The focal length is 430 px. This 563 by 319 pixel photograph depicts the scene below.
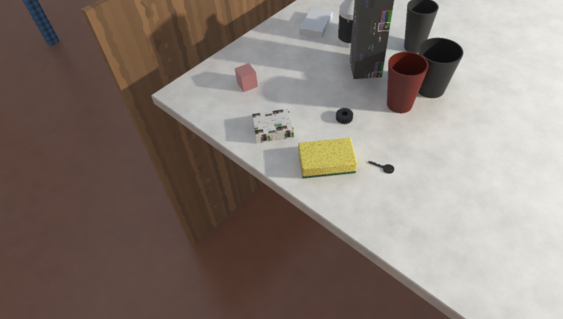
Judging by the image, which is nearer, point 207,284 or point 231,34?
point 231,34

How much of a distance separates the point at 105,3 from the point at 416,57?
0.708m

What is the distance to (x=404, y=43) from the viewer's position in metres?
1.075

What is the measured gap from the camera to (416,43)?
1046 mm

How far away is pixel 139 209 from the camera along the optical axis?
1951mm

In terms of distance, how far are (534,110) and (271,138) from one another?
1.869 feet

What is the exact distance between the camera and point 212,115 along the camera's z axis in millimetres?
972

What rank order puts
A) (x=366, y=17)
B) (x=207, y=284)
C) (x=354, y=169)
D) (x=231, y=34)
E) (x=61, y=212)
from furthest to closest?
(x=61, y=212), (x=207, y=284), (x=231, y=34), (x=366, y=17), (x=354, y=169)

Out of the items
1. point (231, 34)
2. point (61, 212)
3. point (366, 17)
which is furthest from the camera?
point (61, 212)

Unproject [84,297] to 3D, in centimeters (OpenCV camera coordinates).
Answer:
(-78.0, 54.7, 169.7)

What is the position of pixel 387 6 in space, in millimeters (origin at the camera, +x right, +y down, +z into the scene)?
(218, -313, 876)

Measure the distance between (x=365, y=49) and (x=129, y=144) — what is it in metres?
1.595

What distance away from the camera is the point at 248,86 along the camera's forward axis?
101.1 centimetres

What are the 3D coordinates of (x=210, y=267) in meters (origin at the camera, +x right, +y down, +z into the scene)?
(-0.291, 0.442, 1.747)

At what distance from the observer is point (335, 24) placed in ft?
3.836

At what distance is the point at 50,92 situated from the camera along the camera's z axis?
2.514 meters

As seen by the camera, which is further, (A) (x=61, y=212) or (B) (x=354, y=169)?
(A) (x=61, y=212)

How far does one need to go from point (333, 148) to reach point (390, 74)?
196 millimetres

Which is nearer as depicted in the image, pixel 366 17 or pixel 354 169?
pixel 354 169

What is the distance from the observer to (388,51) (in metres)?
1.083

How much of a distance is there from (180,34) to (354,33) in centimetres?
50.2

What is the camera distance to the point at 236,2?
1.292 m

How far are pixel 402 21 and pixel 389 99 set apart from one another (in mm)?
347
